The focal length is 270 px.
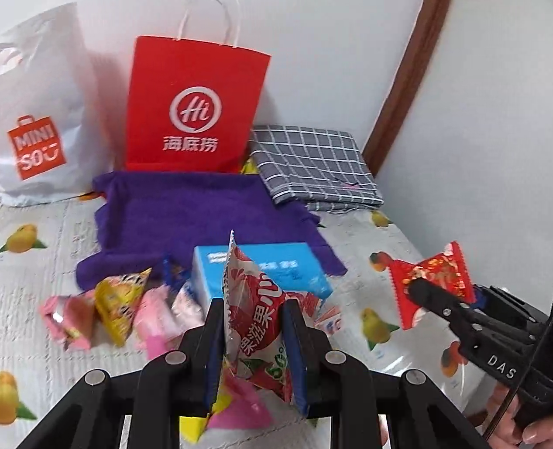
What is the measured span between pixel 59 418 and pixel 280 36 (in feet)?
2.067

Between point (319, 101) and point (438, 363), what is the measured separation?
632mm

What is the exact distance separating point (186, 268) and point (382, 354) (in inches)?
11.51

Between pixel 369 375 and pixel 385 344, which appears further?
pixel 385 344

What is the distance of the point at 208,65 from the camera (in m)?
0.362

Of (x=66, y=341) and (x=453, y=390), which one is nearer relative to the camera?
(x=66, y=341)

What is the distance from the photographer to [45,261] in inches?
10.21

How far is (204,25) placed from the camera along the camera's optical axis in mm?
395

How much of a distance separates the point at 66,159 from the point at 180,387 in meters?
0.413

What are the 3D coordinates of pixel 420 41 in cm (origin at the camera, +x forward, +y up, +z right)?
(55.6, 52.8, 42.6)

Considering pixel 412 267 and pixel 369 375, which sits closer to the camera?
pixel 369 375

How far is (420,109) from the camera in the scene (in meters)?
0.660

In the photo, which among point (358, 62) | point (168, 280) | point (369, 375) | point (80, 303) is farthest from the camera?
point (358, 62)

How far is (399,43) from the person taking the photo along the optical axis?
58.1 centimetres

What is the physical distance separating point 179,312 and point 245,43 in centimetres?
50.6

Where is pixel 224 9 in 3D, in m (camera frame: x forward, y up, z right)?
(0.385, 0.415, -0.088)

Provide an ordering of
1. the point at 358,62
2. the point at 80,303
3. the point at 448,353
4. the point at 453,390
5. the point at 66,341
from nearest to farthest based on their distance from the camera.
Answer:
the point at 66,341, the point at 80,303, the point at 453,390, the point at 448,353, the point at 358,62

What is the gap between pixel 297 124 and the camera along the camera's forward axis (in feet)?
2.152

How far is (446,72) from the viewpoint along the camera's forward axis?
1.827 feet

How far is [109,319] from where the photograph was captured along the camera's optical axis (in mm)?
216

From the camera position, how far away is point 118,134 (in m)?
0.462

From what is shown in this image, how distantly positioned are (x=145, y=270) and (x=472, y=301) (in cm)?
33.3

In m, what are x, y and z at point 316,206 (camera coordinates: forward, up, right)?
(0.548, 0.037, 0.082)
